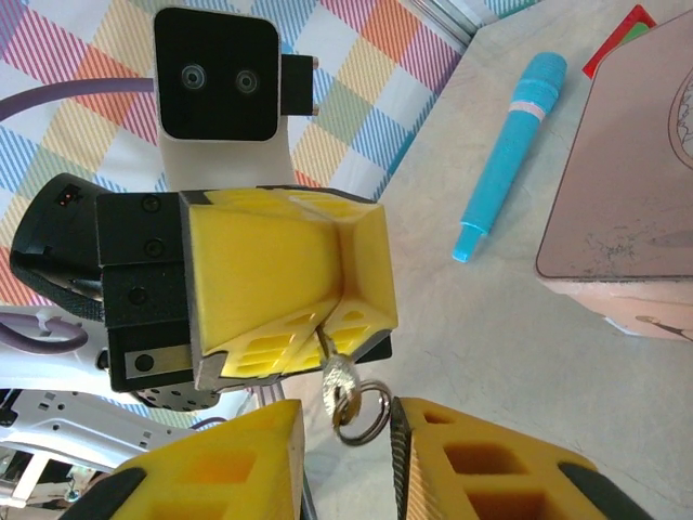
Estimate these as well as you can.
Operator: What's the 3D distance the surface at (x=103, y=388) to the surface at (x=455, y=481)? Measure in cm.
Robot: 28.8 cm
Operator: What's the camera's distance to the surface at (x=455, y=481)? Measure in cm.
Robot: 6.0 cm
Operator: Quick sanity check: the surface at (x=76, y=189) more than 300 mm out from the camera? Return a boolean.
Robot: false
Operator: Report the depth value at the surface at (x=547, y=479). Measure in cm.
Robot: 5.9 cm
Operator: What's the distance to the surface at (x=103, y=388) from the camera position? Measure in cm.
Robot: 28.2 cm
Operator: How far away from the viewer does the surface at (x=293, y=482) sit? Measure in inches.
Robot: 3.1 in
